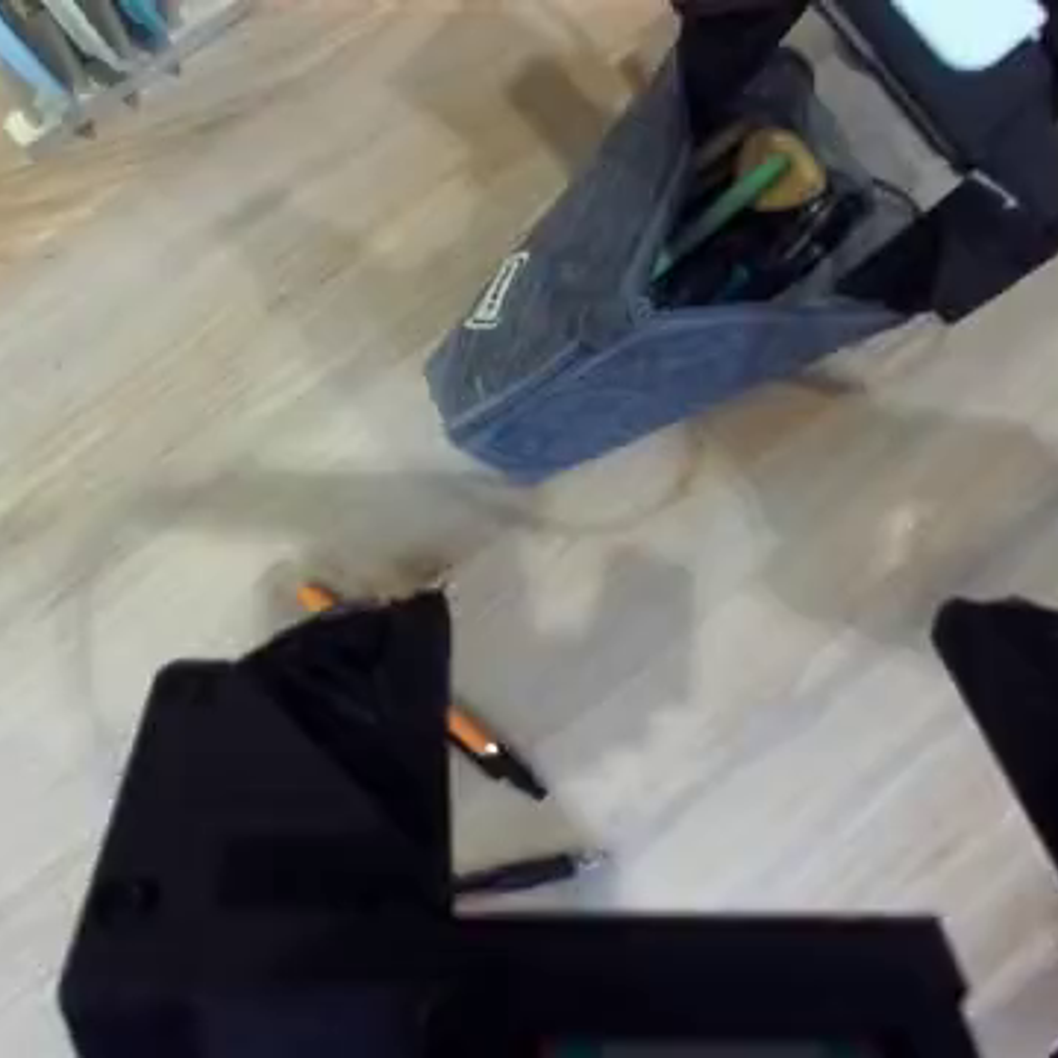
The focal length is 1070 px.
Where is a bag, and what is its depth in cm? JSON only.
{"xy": [568, 368], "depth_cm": 41.6}
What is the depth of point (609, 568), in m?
0.504
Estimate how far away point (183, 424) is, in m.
0.488
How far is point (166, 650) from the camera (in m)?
0.482
